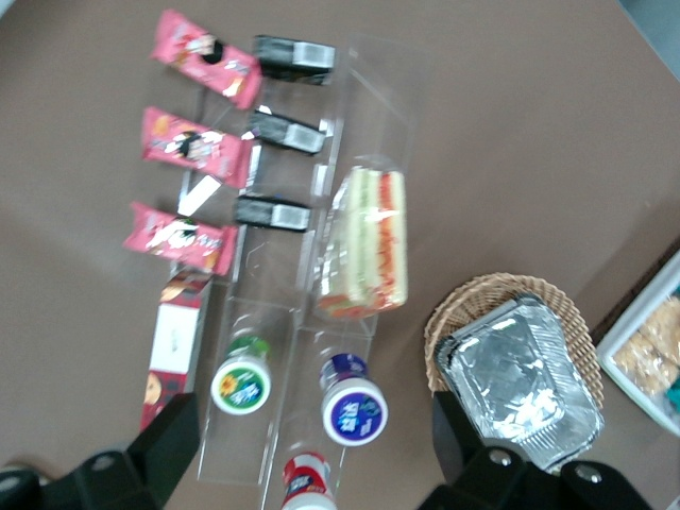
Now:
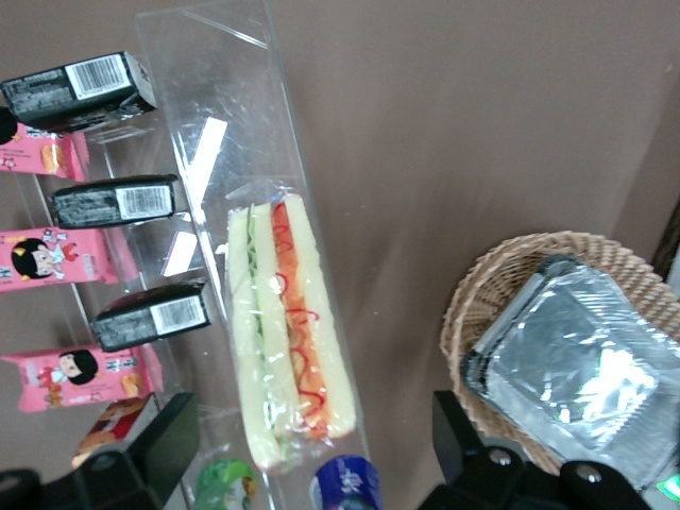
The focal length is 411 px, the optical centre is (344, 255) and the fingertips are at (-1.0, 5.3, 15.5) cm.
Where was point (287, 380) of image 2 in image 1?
[374, 264]
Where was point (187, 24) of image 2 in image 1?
[388, 51]
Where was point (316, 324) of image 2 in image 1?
[395, 245]
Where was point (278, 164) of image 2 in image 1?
[395, 150]
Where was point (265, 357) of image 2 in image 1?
[364, 248]
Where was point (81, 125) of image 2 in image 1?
[284, 77]
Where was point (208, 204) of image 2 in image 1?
[341, 157]
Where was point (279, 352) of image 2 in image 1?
[373, 249]
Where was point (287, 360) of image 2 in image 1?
[376, 255]
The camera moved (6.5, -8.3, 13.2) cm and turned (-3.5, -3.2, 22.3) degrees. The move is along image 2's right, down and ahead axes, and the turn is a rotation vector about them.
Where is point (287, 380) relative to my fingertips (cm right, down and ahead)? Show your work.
In image 1: (374, 264)
Lens distortion: small
With the camera's turn undone = (374, 264) rotated by (3.5, 3.2, -22.3) degrees = (393, 223)
Disparity in y = 223 − 380 = -157 px
Pixels from centre = 223 − 255 = -32 px
Depth = (focal length × move down − pixels from centre × move ahead) / disparity = (411 × (-8.3) − (-32) × 13.2) / (-157) = (-3411.3 − (-422.4)) / (-157) = -2988.9 / (-157) = 19.0 cm
Right of the camera = (x − centre x) × depth / focal length = (287 − 344) × 19.0 / 411 = -2.6 cm
Down from the camera = (y − centre y) × depth / focal length = (380 − 255) × 19.0 / 411 = 5.8 cm
From the fingertips = (right, down, depth) − fingertips = (-2.6, 5.8, 19.0) − (-1.0, 5.3, 15.5) = (-1.6, 0.5, 3.5) cm
If I closed now, would that point be between the fingertips? no
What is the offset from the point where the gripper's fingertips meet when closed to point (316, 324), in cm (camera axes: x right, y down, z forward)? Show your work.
In image 1: (395, 245)
Lens distortion: small
With the camera's turn undone = (395, 245) rotated by (3.5, 3.2, -22.3) degrees = (406, 197)
Disparity in y = 197 − 324 = -127 px
Pixels from centre = 197 − 255 = -58 px
Depth = (focal length × move down − pixels from centre × move ahead) / disparity = (411 × (-8.3) − (-58) × 13.2) / (-127) = (-3411.3 − (-765.6)) / (-127) = -2645.7 / (-127) = 20.8 cm
Right of the camera = (x − centre x) × depth / focal length = (316 − 344) × 20.8 / 411 = -1.4 cm
Down from the camera = (y − centre y) × depth / focal length = (324 − 255) × 20.8 / 411 = 3.5 cm
From the fingertips = (right, down, depth) − fingertips = (-1.4, 3.5, 20.8) − (-1.0, 5.3, 15.5) = (-0.4, -1.8, 5.3) cm
If I closed now, would that point be between the fingertips? no
